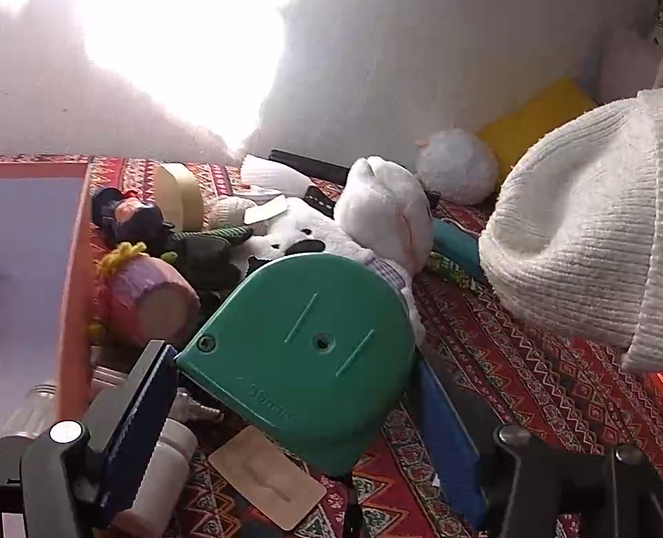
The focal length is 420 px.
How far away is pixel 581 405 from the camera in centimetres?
43.8

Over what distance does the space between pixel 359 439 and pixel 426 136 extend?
0.847 meters

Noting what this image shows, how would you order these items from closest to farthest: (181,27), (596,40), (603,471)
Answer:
1. (603,471)
2. (181,27)
3. (596,40)

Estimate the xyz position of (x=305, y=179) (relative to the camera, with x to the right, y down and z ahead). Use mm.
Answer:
(-38, -132, 616)

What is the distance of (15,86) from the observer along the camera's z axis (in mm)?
501

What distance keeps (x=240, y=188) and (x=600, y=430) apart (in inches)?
23.04

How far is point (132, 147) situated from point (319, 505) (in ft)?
2.089

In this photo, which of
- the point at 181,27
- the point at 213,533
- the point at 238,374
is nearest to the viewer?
the point at 238,374

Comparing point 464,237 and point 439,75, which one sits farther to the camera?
point 439,75

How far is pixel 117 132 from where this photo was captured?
62.8cm

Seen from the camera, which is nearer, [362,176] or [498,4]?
[362,176]

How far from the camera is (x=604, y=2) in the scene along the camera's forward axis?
78.7 centimetres

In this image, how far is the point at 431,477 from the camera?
1.045 ft

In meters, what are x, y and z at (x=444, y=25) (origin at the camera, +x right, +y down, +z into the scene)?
(0.234, -0.472, 0.713)

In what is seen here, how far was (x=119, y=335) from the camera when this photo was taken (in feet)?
0.983

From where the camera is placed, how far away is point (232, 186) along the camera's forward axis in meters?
0.589

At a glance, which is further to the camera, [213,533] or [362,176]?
[362,176]

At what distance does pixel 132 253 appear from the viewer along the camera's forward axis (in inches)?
12.35

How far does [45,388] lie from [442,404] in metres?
0.256

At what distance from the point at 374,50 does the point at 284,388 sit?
0.749 meters

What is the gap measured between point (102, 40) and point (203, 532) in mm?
672

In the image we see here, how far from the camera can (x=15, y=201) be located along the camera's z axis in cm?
27.6

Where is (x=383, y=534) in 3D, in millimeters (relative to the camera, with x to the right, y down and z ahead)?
(43, 195, 266)
